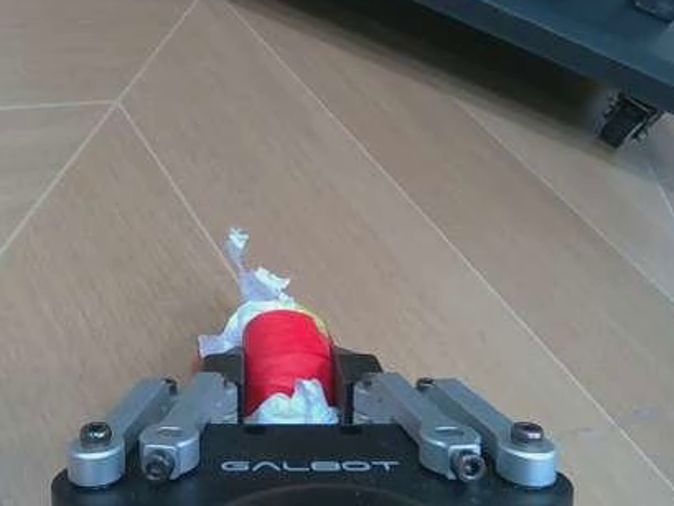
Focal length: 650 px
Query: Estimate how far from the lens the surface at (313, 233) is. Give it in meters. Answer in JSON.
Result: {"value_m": 0.328}
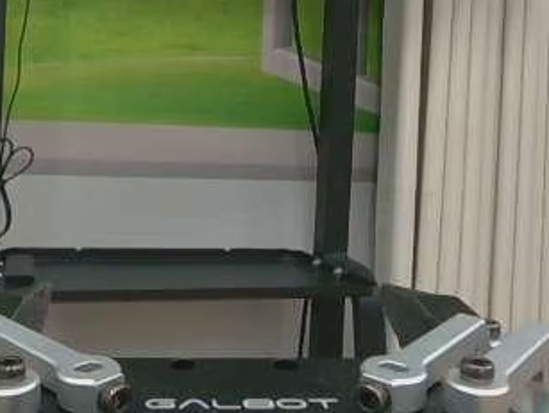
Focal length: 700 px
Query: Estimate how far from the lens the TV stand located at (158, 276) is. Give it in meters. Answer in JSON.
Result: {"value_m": 0.905}
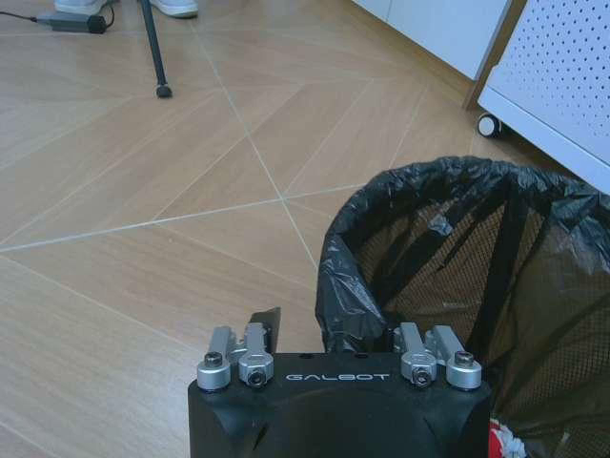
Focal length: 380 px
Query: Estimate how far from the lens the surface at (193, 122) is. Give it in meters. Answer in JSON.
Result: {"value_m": 0.751}
